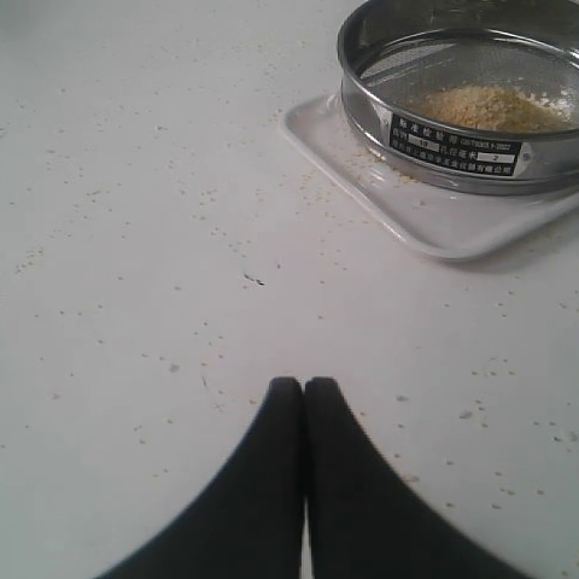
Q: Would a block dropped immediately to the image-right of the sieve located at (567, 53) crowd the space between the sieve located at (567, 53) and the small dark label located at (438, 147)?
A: No
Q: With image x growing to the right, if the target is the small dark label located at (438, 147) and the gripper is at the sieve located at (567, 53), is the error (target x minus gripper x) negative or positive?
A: Negative
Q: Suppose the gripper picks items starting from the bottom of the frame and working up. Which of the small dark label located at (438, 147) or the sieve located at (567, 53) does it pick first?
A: The small dark label
